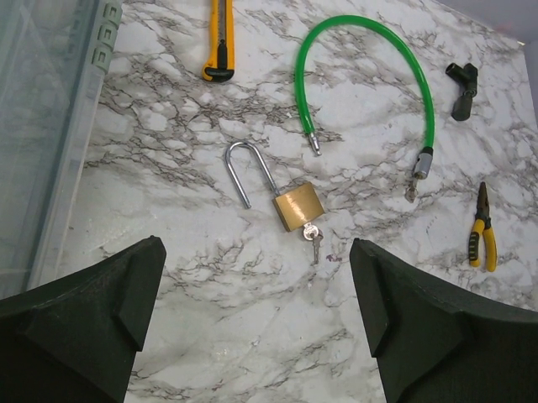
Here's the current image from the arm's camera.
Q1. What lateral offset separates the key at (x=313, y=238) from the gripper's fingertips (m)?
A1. right: 0.060

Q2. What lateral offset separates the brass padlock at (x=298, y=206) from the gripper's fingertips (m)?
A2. right: 0.040

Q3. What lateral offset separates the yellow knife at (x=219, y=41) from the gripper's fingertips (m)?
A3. left: 0.056

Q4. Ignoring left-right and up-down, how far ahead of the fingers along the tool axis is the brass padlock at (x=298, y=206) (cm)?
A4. 17.8

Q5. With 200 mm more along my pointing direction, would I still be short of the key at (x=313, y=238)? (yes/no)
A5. no

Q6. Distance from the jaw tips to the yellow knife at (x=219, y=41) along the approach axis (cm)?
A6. 32.5

